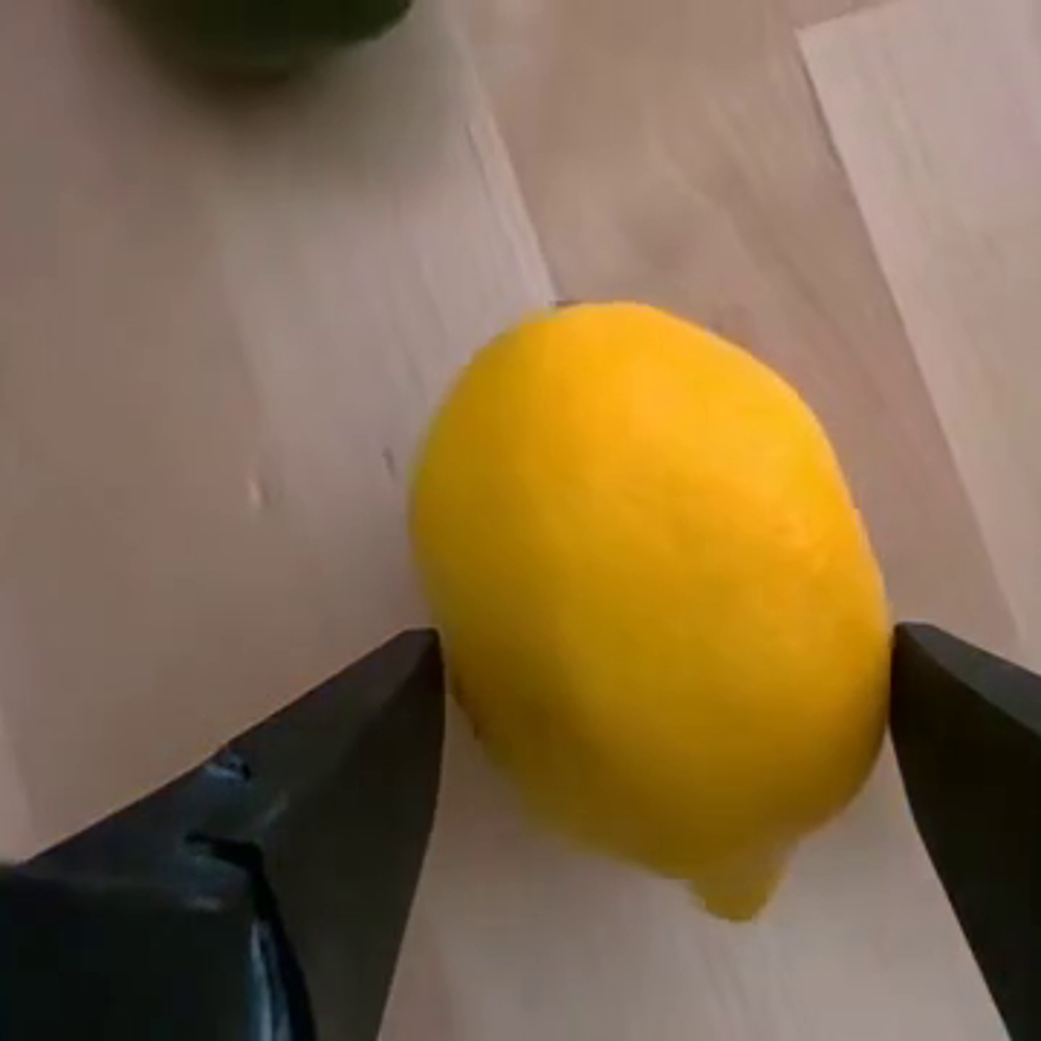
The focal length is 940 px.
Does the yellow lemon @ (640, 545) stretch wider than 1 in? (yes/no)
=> Yes.
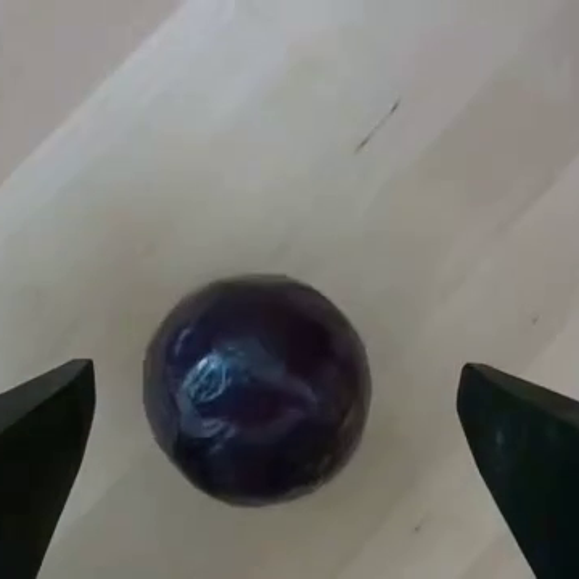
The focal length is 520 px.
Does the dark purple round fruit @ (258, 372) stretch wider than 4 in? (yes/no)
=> No.
